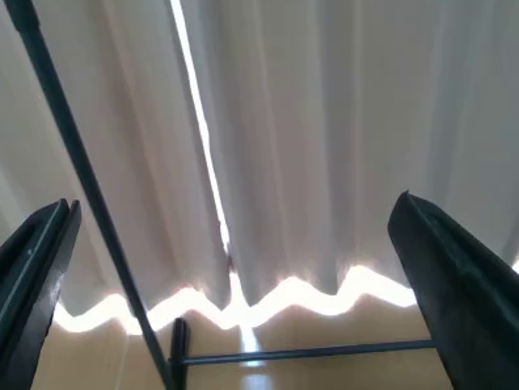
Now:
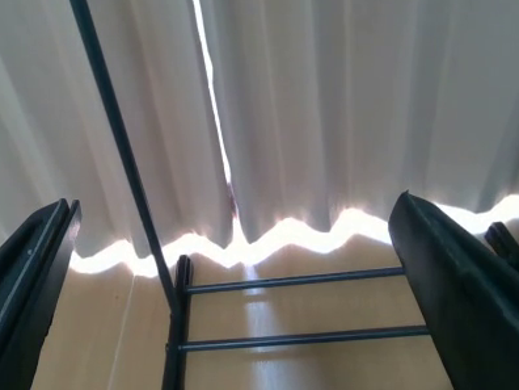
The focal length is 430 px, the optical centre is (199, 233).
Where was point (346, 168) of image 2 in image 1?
[355, 229]
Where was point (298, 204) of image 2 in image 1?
[301, 261]
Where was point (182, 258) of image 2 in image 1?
[178, 321]
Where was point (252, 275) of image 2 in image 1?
[254, 345]
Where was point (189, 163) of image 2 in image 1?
[185, 223]
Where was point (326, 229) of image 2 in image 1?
[333, 291]
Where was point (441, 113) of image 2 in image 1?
[460, 175]
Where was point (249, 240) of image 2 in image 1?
[249, 303]
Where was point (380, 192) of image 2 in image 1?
[392, 253]
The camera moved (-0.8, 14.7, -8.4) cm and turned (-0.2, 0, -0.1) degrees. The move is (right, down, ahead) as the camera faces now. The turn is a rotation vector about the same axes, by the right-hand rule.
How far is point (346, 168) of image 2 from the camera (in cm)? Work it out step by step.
Match in image 1: (355, 229)
Lens distortion: small
Corrected for the turn = (355, 229) rotated by (0.2, 0, 0.1) degrees = (355, 228)
Disparity in y = 228 - 168 = 60 px
Pixels from centre = 228 - 233 = -5 px
Depth = (focal length * move down - pixels from centre * move ahead) / disparity = (430 * 14.7 - (-5) * (-8.4)) / 60 = (6321 - 42) / 60 = 6279 / 60 = 104.7 cm
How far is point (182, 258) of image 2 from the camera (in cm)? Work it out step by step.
Match in image 1: (178, 321)
Lens distortion: small
Corrected for the turn = (178, 321) rotated by (0.2, 0, 0.1) degrees = (178, 319)
Disparity in y = 319 - 258 = 61 px
Pixels from centre = 319 - 233 = 86 px
Depth = (focal length * move down - pixels from centre * move ahead) / disparity = (430 * 14.7 - 86 * (-8.4)) / 61 = (6321 - (-722.4)) / 61 = 7043.4 / 61 = 115.5 cm
